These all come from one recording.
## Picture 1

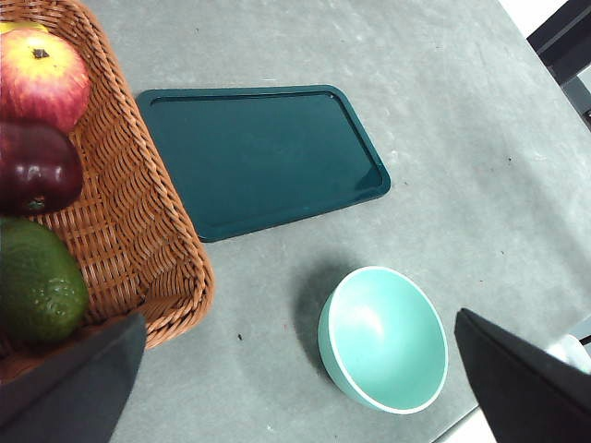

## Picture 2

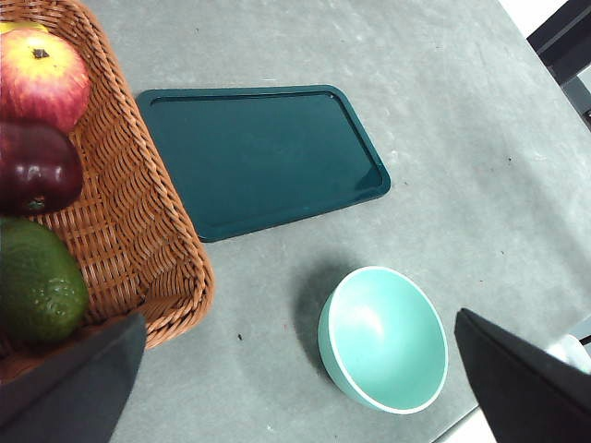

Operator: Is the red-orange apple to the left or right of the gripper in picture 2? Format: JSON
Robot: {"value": "left"}
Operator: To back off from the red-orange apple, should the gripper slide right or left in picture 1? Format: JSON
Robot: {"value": "right"}
